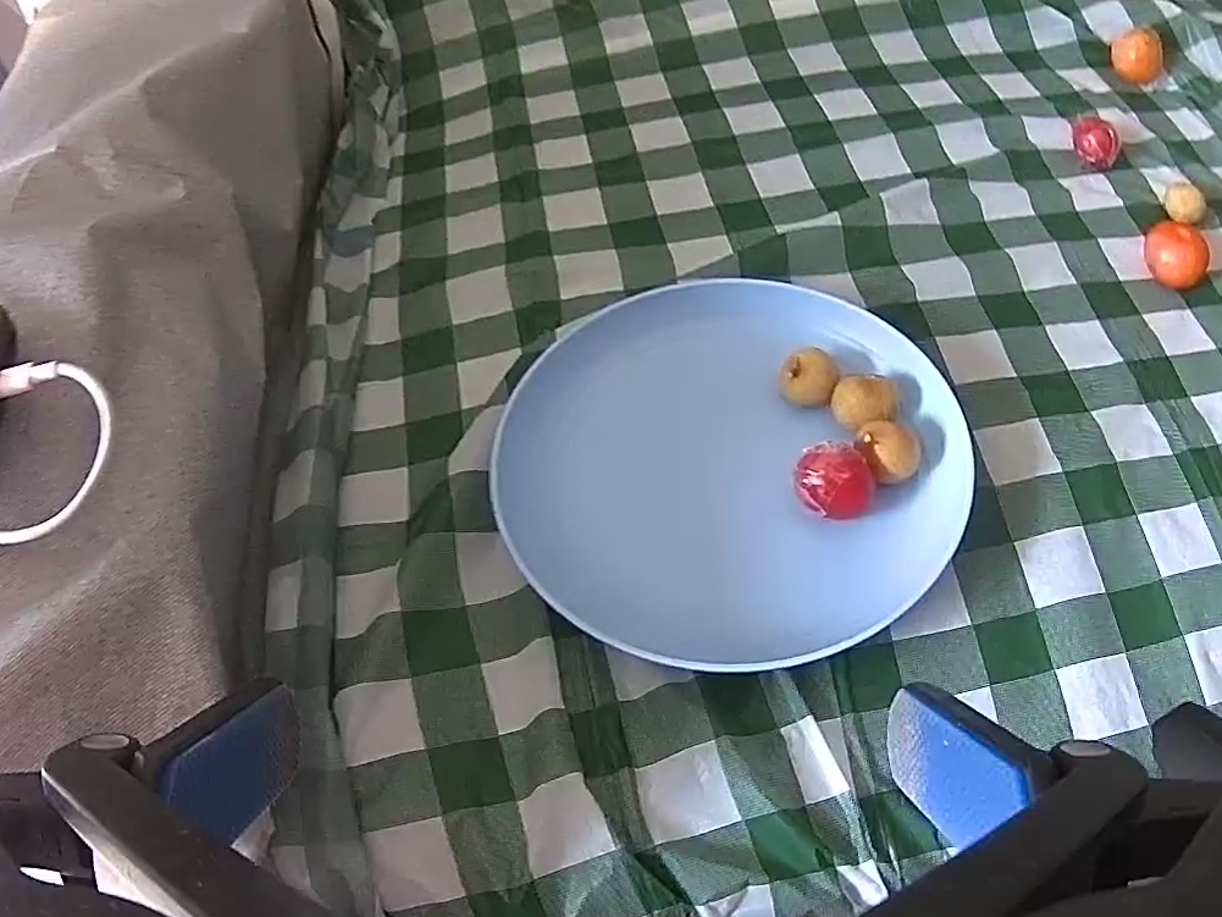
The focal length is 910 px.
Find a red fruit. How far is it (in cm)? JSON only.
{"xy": [833, 478], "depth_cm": 33.5}
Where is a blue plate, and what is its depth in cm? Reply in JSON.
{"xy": [642, 456], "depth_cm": 37.8}
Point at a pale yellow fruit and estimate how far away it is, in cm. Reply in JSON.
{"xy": [806, 379], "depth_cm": 37.4}
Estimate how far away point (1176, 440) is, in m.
0.344
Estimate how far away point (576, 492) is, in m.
0.368
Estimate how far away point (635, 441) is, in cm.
38.2
